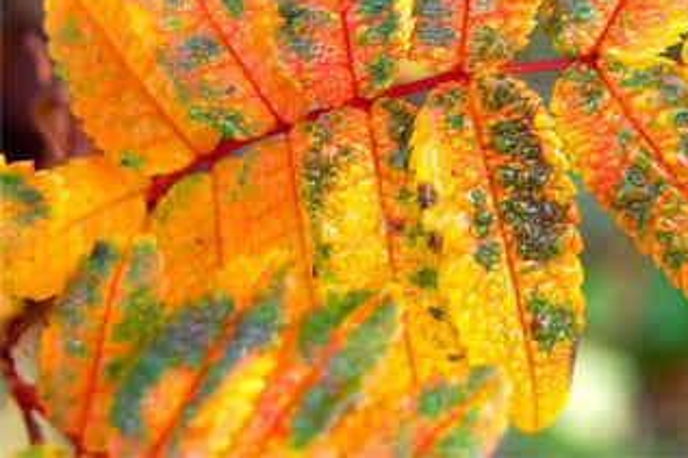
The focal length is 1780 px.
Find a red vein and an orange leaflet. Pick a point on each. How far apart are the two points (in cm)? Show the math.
Red vein: pixel (508, 250), depth ≈ 16.5 cm
Orange leaflet: pixel (504, 235), depth ≈ 16.5 cm
Difference in the image plane ≈ 0.1 cm
Depth difference = 16.5 - 16.5 = 0.0 cm
Distance = √(difference in the image plane² + depth difference²) = √(0.1² + 0.0²) = 0.1 cm
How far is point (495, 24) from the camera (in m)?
0.171
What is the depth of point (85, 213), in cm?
17.3
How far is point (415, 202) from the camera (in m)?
0.168
